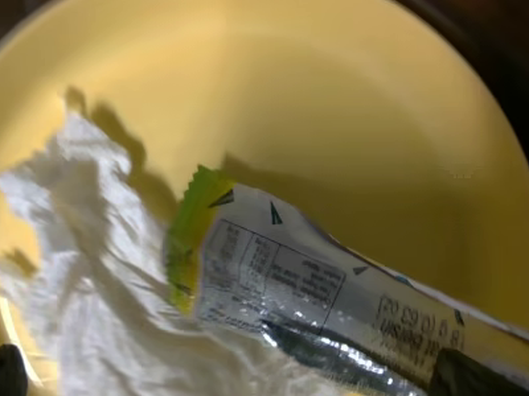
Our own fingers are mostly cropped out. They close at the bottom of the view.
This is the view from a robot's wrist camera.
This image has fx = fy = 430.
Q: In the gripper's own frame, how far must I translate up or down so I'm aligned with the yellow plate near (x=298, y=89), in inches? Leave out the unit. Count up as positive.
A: 2.2
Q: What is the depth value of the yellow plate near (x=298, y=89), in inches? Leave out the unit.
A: 5.1
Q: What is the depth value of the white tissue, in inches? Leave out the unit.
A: 5.2
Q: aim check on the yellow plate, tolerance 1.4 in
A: nope
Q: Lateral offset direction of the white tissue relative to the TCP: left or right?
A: left
